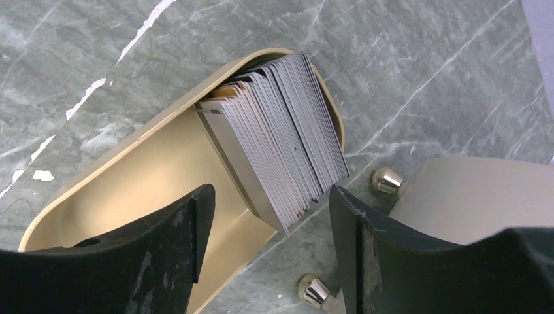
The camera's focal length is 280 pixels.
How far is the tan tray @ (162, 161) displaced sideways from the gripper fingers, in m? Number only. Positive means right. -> -0.072
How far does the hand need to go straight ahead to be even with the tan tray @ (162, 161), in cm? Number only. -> 3.2
